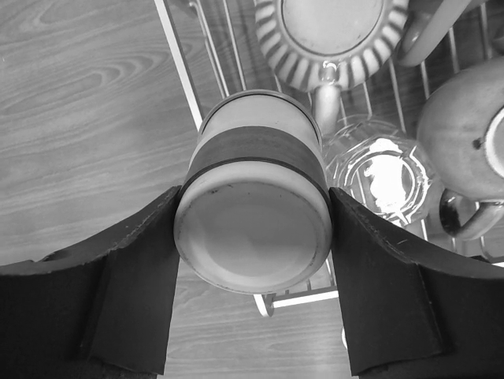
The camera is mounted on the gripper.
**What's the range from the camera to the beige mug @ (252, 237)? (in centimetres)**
In camera coordinates, the beige mug @ (252, 237) has a depth of 12.0 centimeters.

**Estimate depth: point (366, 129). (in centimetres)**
The camera is separated from point (366, 129) by 20.1 centimeters.

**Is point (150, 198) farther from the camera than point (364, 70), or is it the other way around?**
Between point (150, 198) and point (364, 70), the more distant from the lens is point (150, 198).

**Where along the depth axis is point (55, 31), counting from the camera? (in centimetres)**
Seen from the camera, point (55, 31) lies at a depth of 36.5 centimeters.

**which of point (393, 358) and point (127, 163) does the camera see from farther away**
Comparing point (127, 163) and point (393, 358), the more distant object is point (127, 163).

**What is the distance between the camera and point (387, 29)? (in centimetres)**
The distance from the camera to point (387, 29) comes out to 18.5 centimeters.

